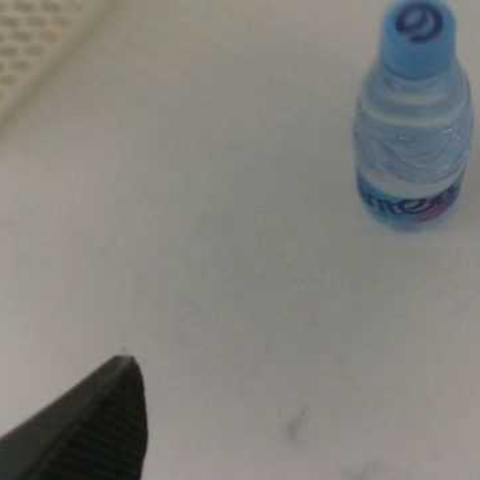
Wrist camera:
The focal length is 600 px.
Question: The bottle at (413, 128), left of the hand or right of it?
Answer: right

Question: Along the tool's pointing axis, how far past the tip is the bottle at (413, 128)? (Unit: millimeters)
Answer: 189 mm

